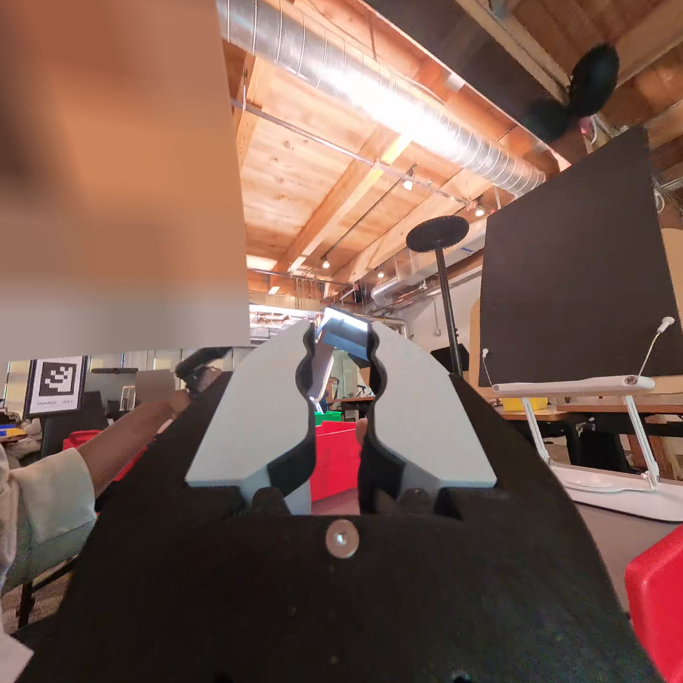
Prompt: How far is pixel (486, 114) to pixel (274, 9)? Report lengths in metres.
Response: 2.24 meters

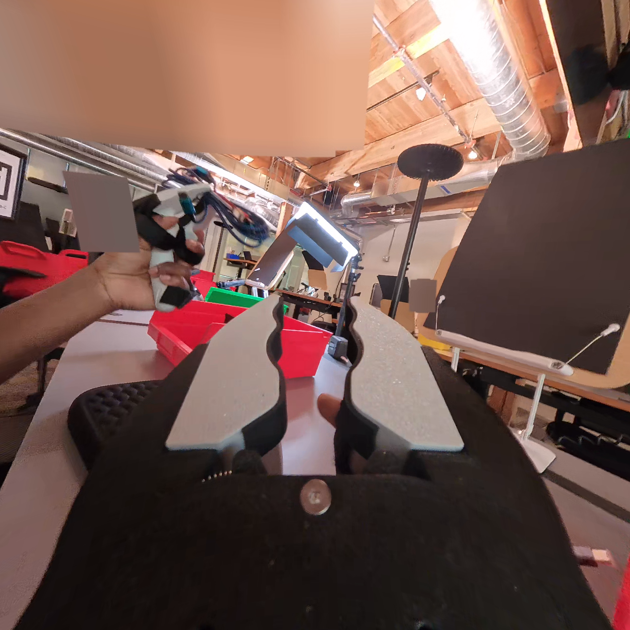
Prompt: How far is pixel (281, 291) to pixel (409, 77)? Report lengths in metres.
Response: 2.82 meters

